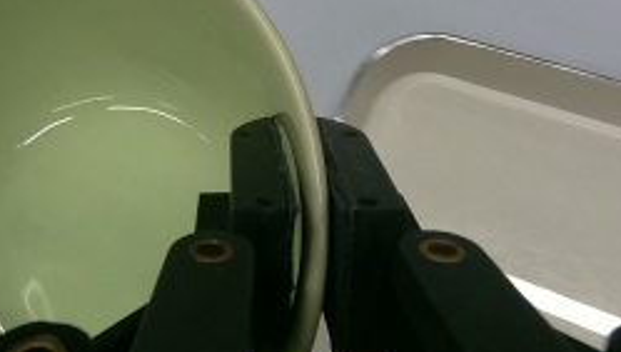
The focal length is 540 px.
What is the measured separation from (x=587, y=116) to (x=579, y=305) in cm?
6.7

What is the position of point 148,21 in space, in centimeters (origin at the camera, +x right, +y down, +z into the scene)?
(-4.1, -3.9, 13.2)

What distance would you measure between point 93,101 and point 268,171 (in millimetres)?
99

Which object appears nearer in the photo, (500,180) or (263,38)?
(263,38)

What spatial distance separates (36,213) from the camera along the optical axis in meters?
0.160

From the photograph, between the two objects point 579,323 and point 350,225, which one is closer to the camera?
point 350,225

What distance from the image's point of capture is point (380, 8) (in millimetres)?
229

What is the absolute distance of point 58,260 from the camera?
0.159 meters

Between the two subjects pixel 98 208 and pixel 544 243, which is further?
pixel 544 243

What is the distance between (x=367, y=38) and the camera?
226 mm

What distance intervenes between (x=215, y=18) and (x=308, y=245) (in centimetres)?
5.3

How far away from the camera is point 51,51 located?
15.0cm

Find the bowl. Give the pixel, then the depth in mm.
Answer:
(28,141), 160 mm

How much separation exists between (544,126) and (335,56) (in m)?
0.083

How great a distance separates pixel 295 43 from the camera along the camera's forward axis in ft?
0.752

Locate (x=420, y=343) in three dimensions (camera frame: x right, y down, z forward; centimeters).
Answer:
(1.3, 2.0, 6.8)

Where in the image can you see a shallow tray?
(579, 168)

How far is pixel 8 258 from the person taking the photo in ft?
0.520

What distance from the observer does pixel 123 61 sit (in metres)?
0.151
